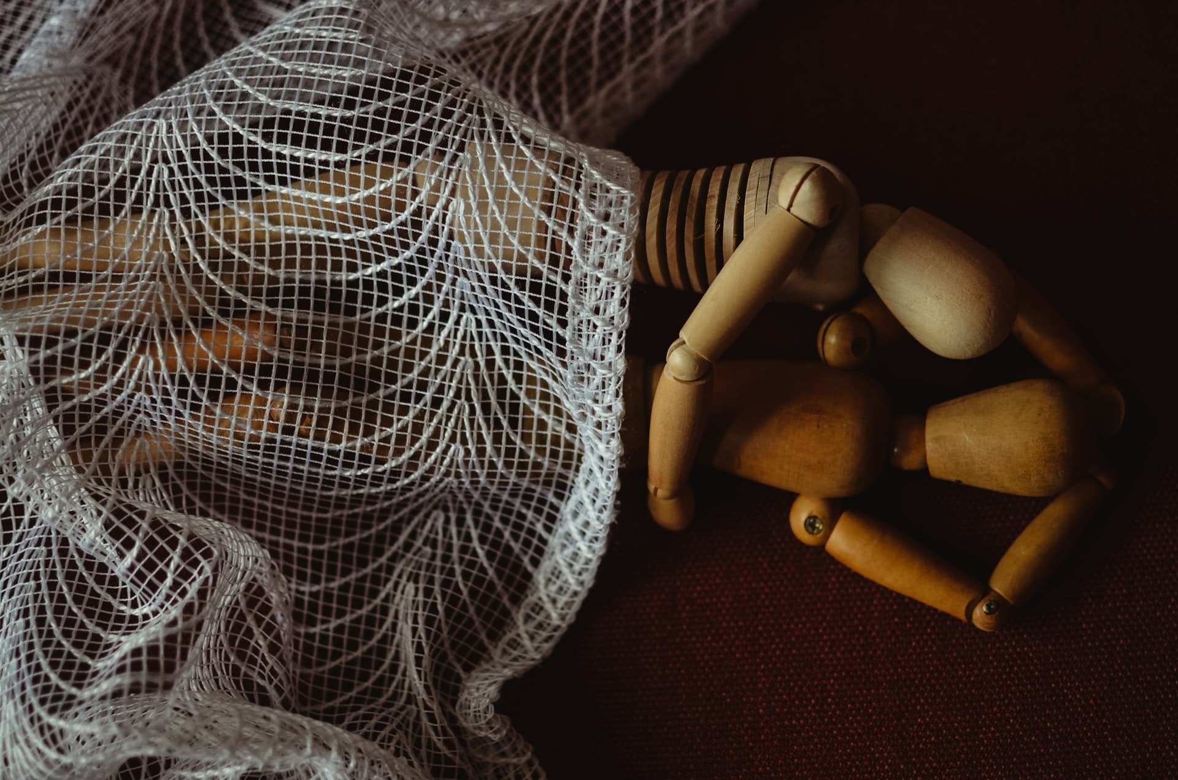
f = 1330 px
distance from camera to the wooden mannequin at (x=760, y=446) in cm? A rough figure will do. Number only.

32

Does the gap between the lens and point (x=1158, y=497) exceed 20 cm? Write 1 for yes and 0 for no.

1

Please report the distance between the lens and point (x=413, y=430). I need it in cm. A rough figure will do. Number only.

33

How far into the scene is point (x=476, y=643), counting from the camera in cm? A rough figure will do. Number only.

36

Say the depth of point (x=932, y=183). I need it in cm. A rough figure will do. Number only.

37

